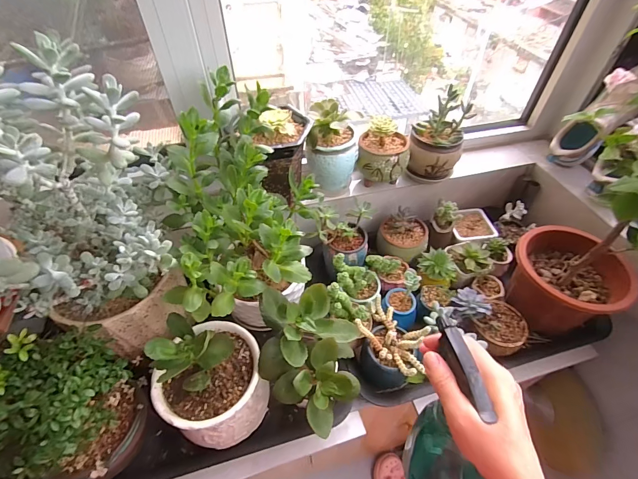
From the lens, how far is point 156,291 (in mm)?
515

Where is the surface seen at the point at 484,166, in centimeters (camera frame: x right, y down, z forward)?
(39.5, -17.4, 79.4)

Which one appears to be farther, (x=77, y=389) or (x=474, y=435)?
(x=77, y=389)

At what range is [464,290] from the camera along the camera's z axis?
0.66 metres

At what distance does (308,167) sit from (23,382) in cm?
54.6

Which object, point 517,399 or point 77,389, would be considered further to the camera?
point 77,389

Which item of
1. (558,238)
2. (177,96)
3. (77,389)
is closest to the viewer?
(77,389)

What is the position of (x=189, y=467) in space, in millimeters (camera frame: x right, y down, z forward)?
(-209, 369, 538)

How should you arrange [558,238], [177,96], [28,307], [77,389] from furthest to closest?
[558,238], [177,96], [28,307], [77,389]

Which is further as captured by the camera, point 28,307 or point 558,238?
point 558,238

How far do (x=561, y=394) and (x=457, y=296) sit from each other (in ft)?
1.77

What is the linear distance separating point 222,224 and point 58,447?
0.948 ft

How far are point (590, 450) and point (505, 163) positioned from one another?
0.76 meters

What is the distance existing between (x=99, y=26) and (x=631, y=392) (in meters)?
1.66

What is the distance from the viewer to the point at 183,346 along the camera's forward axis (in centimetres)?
44.0

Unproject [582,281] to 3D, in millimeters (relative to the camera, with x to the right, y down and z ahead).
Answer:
(515, 81, 650)

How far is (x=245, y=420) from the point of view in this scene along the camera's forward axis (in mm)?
500

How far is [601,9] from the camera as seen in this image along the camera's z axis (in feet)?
2.12

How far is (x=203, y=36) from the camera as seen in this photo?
20.01 inches

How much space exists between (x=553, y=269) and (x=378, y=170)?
0.40m

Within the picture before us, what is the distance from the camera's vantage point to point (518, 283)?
667 millimetres

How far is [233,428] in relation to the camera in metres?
0.49

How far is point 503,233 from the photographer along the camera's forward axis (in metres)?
0.80
